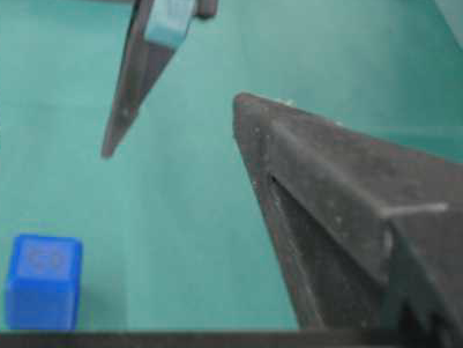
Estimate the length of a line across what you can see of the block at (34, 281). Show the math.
Real size ≈ 3.8 cm
Opposite edges: (7, 280), (78, 285)
Size in pixels = √((78 − 7)² + (285 − 280)²) = 71 px
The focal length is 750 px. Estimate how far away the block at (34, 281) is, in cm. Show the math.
Depth = focal length × real size / size in pixels = 750 × 3.8 / 71 = 40.1 cm
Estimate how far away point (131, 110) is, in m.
0.309
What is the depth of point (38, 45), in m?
0.640
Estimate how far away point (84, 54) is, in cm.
64.0
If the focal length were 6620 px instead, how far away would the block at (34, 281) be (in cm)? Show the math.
Depth = focal length × real size / size in pixels = 6620 × 3.8 / 71 = 354.3 cm
